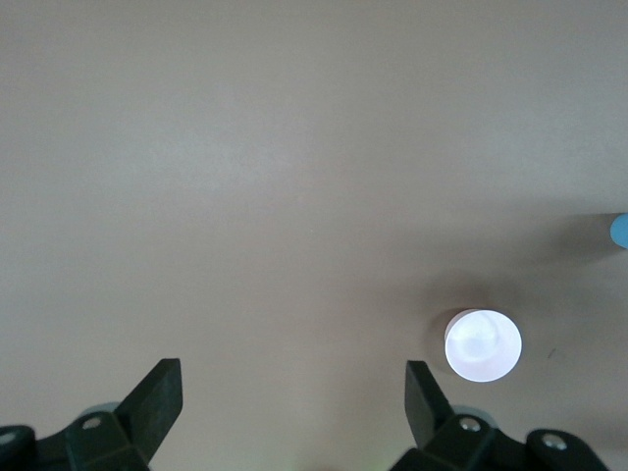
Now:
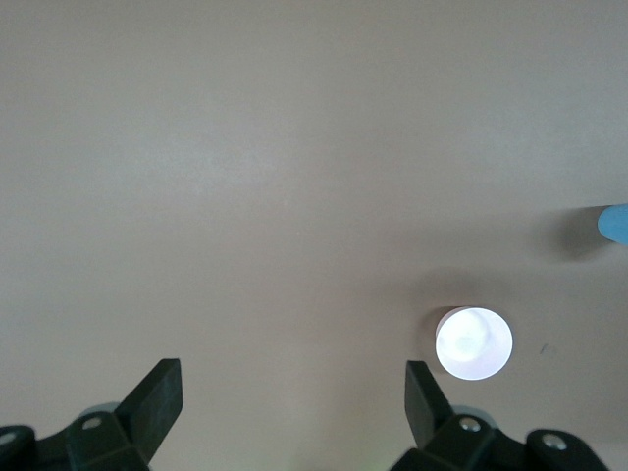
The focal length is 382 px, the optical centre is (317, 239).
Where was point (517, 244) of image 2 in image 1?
[529, 249]
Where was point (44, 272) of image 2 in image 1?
[59, 261]
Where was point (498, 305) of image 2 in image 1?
[508, 308]
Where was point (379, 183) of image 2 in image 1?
[393, 184]
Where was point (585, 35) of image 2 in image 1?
[604, 43]
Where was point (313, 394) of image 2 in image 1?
[321, 391]
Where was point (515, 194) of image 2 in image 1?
[529, 199]
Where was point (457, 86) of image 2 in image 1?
[475, 90]
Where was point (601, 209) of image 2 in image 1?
[614, 216]
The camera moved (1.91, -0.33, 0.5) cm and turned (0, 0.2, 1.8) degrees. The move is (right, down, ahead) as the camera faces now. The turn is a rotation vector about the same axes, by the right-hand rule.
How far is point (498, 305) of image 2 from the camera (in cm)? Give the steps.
Same point in image 1: (508, 308)
Lens distortion: small
With the camera's turn undone = (508, 308) rotated by (0, -0.2, -1.8) degrees = (508, 302)
Shift in x = 508 − 498 = 10 px
Pixels from centre = 508 − 317 = 191 px
Depth = (focal length × move right − pixels from centre × move ahead) ÷ shift = (382 × 1.91 − 191 × 0.5) ÷ 10 = (729.62 − 95.5) ÷ 10 = 634.12 ÷ 10 = 63.4 cm
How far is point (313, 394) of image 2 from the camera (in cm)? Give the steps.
Same point in image 1: (321, 391)
Lens distortion: small
With the camera's turn undone = (321, 391) rotated by (0, -0.2, -1.8) degrees = (324, 391)
Shift in x = 324 − 313 = 11 px
Pixels from centre = 324 − 317 = 7 px
Depth = (focal length × move right − pixels from centre × move ahead) ÷ shift = (382 × 1.91 − 7 × 0.5) ÷ 11 = (729.62 − 3.5) ÷ 11 = 726.12 ÷ 11 = 66.0 cm
